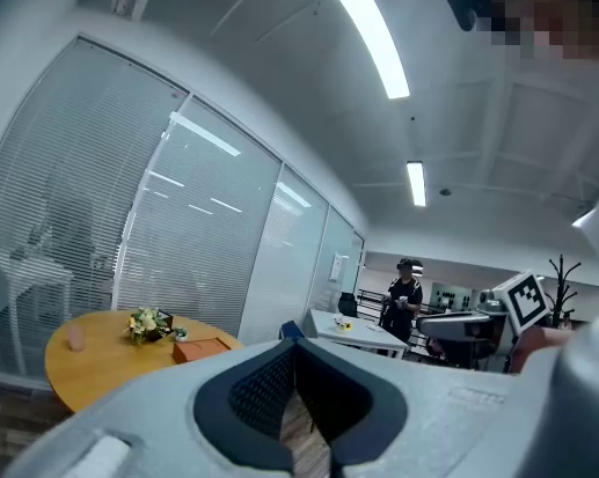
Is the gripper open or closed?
Closed, or nearly so
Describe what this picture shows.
A wide-angle view over a gripper shows an office-like room with blinds behind glass panels, a wooden table with flowers, a white table, and a person in dark clothes standing in the background.
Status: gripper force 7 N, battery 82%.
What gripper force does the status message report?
7 N
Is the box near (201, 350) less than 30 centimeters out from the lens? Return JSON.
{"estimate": false}
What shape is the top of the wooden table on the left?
The wooden table has a rounded, oval-looking top.
